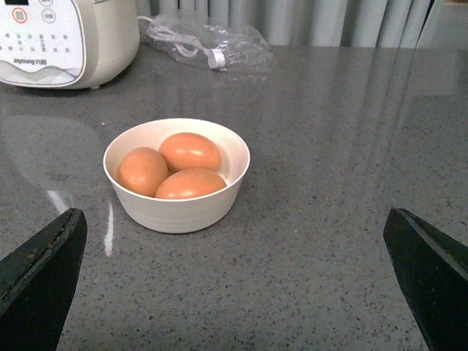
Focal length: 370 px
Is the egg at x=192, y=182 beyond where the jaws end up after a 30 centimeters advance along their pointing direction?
no
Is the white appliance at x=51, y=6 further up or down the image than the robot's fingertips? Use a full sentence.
In the image, the white appliance at x=51, y=6 appears further up.
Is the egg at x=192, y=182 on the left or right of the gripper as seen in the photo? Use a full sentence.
For alignment with the egg at x=192, y=182, the direction of travel is left.
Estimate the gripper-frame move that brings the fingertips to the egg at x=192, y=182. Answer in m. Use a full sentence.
Measured from the fingertips in the gripper's own frame, the egg at x=192, y=182 lies 0.013 meters to the left, 0.098 meters down and 0.144 meters forward.
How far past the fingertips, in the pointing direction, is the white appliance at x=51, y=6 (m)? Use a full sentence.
The approach depth from the fingertips to the white appliance at x=51, y=6 is about 0.371 meters.
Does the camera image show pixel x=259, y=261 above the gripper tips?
No.
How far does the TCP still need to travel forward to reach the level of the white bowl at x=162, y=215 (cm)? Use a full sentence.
Moving straight along its axis, the tool tip reaches the level of the white bowl at x=162, y=215 after 12.5 centimeters.
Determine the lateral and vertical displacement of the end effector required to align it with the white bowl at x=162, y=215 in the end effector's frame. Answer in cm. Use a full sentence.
The in-plane displacement from the gripper axis to the white bowl at x=162, y=215 amounts to 3.4 centimeters to the left and 11.2 centimeters down.
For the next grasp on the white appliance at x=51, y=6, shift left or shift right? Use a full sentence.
Compared with the jaws, the white appliance at x=51, y=6 is off to the left.
